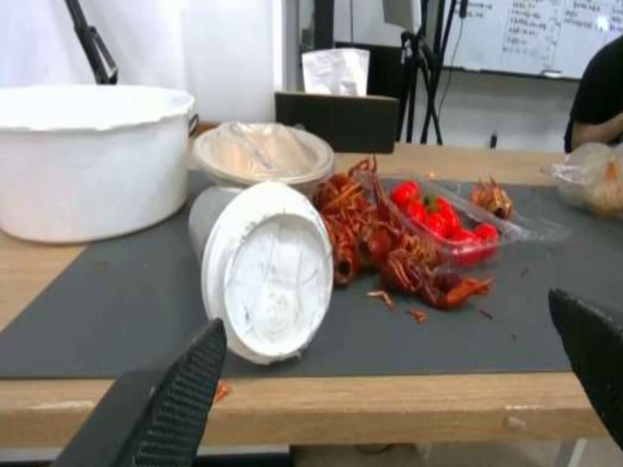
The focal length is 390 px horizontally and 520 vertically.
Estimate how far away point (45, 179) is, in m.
0.37
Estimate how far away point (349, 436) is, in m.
0.26
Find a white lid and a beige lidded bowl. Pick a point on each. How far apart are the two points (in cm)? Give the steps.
White lid: at (264, 268), depth ~ 27.3 cm
Beige lidded bowl: at (260, 152), depth ~ 47.2 cm
Difference across the image ~ 12.2 cm
Depth difference = 47.2 - 27.3 = 19.9 cm
Total distance = sqrt(difference across the image**2 + depth difference**2) = sqrt(12.2**2 + 19.9**2) = 23.3 cm
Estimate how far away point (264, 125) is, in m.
0.52
